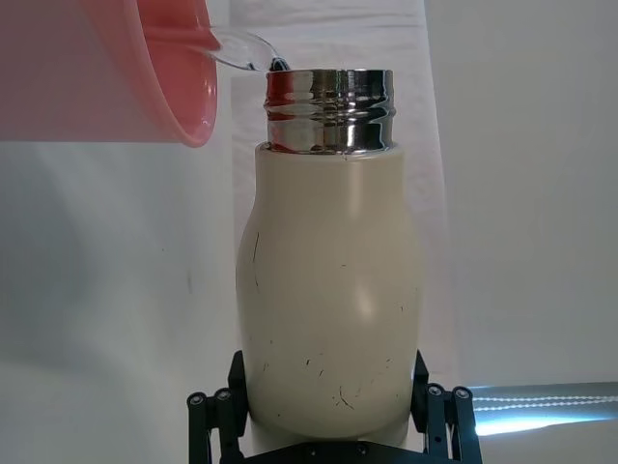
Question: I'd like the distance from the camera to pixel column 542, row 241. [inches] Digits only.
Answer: 28.6

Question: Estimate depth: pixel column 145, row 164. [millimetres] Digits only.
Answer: 263

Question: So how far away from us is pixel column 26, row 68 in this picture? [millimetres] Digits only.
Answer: 90

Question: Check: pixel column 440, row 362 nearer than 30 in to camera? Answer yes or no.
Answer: Yes.

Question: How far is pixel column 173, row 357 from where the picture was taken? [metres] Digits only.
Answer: 0.287

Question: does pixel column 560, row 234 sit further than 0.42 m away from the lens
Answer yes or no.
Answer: Yes.

